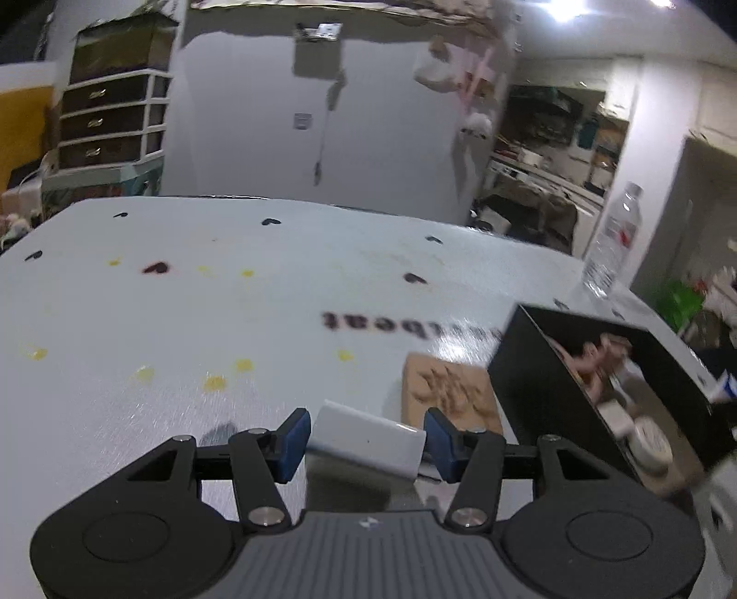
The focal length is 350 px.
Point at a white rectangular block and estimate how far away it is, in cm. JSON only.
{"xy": [369, 438], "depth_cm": 13.1}
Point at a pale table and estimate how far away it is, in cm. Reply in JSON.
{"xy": [184, 323], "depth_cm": 24.7}
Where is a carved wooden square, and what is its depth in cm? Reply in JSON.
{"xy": [449, 392], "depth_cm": 21.8}
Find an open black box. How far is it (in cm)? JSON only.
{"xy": [521, 369], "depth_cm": 22.3}
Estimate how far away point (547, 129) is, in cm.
248.8
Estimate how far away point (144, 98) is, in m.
0.616
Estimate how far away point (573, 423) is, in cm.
16.7
